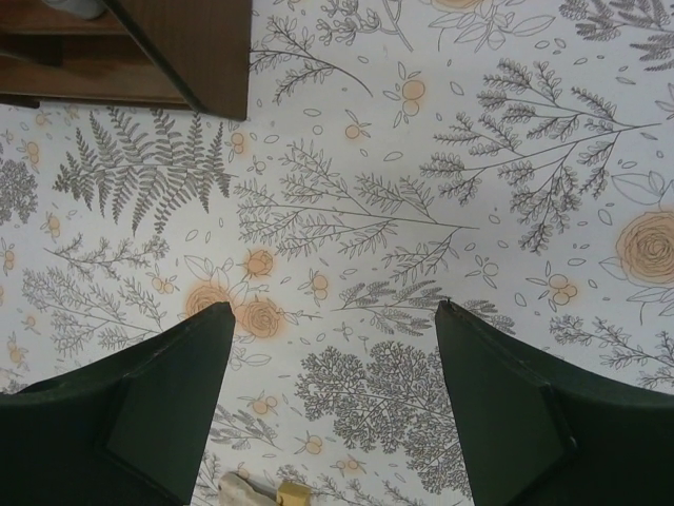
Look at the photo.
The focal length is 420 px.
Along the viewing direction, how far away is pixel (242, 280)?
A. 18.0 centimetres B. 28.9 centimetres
B.

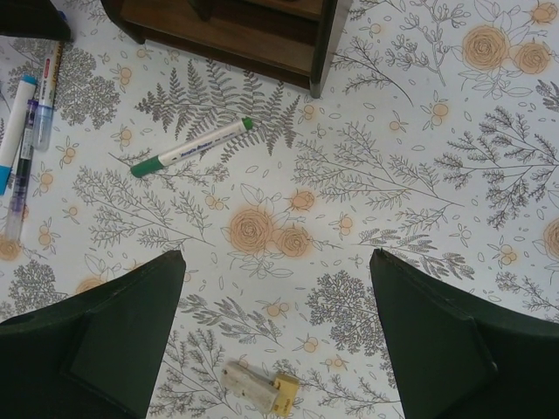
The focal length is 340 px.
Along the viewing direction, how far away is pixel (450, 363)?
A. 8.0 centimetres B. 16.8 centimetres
A.

